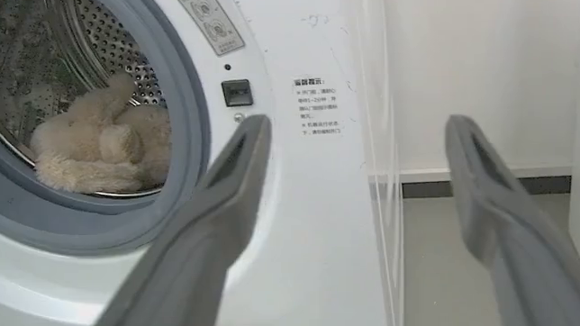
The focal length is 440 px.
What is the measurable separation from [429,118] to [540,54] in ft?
0.804

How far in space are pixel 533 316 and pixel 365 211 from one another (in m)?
0.307

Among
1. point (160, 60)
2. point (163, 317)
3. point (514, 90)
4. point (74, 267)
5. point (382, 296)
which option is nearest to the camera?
point (163, 317)

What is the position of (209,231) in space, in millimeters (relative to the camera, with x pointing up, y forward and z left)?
(-12, 82, 14)

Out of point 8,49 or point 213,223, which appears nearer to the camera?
point 213,223

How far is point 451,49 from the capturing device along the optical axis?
79.1 centimetres

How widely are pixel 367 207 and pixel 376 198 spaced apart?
4.1 centimetres

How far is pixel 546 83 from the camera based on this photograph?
773 millimetres

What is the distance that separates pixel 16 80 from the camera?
0.593 m

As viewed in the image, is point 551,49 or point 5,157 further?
point 551,49

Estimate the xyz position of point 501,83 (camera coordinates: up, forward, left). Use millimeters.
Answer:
(151, 797, -406)

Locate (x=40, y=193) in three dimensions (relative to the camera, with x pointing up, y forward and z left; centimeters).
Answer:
(-3.3, 57.5, 29.4)

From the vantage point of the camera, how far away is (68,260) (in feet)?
1.720

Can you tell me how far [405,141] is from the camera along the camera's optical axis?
0.921m

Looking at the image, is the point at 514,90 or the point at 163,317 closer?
the point at 163,317

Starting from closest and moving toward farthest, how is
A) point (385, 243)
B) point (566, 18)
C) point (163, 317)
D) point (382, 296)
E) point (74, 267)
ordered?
point (163, 317), point (382, 296), point (385, 243), point (74, 267), point (566, 18)

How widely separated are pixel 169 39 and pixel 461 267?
661 mm

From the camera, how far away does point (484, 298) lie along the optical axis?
0.721 m

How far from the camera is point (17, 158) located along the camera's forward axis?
583mm

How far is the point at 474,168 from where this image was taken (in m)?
0.089

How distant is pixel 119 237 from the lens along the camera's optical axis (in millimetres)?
481

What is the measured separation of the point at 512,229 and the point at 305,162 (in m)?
0.283

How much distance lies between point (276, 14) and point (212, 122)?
0.396ft
